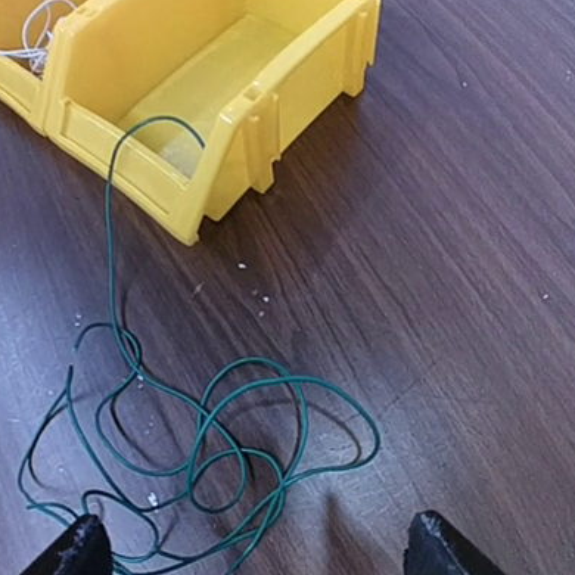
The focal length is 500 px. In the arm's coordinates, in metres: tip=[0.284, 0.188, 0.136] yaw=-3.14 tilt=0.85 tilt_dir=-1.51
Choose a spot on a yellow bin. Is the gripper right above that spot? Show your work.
Yellow bin: at (238, 33)
Spot straight below the gripper: (277, 516)
Offset right in the image ≈ -0.018 m
Offset up in the image ≈ 0.299 m
Image right, in the arm's axes = (cos(yaw), sin(yaw)) = (cos(-3.14), sin(-3.14)) = (-1.000, -0.002)
Image up, in the arm's axes = (-sin(yaw), cos(yaw)) = (0.002, -1.000)
Move = offset right × image right + offset up × image up = -0.018 × (-1.000, -0.002) + 0.299 × (0.002, -1.000) = (0.019, -0.299) m
New position = tip + move = (0.284, 0.188) + (0.019, -0.299) = (0.303, -0.111) m
Distance to move = √(0.019² + (-0.299)²) = 0.300 m
Lined up (within 0.02 m)? 0.300 ≥ 0.02, so no
